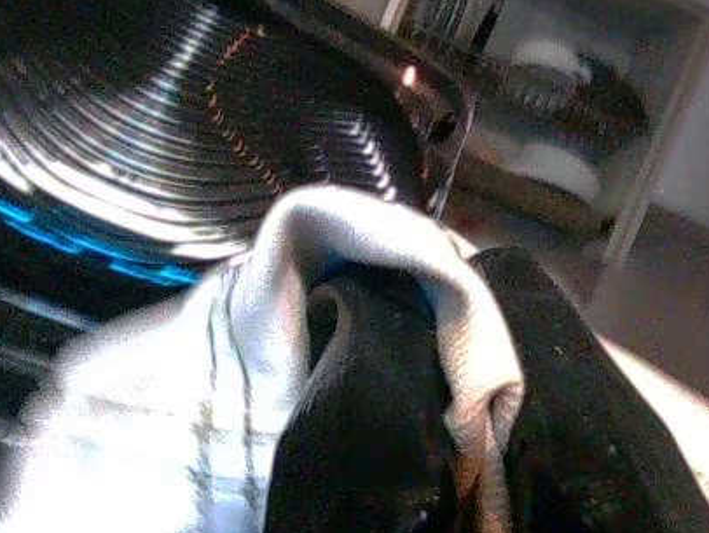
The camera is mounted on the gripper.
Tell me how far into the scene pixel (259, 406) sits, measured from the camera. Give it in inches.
It's roughly 3.5 inches from the lens.
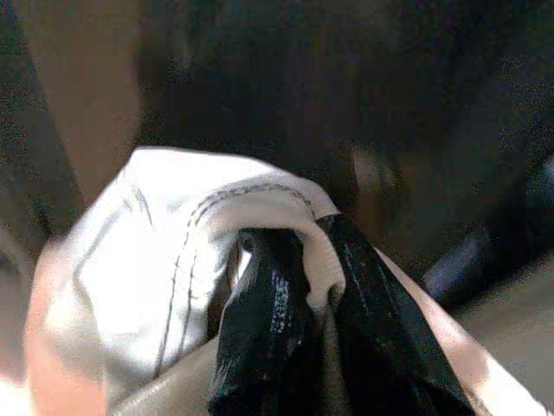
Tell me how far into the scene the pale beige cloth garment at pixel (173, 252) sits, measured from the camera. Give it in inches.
It's roughly 3.4 inches from the lens.
